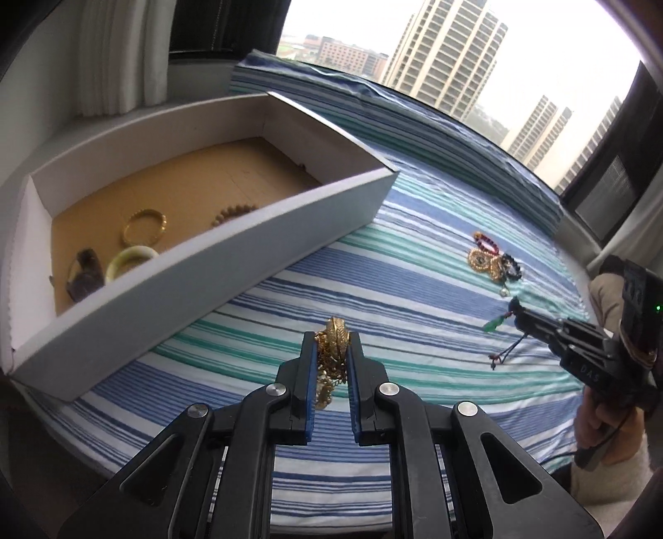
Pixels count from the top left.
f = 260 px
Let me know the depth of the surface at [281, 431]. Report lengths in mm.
Approximately 65mm.
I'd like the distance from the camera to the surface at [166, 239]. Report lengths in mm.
Approximately 260mm.
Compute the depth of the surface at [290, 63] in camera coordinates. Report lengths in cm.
Approximately 49.8cm.
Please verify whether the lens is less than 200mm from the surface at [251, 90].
Nope.
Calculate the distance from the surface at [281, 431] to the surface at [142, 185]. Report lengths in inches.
Approximately 15.6in.
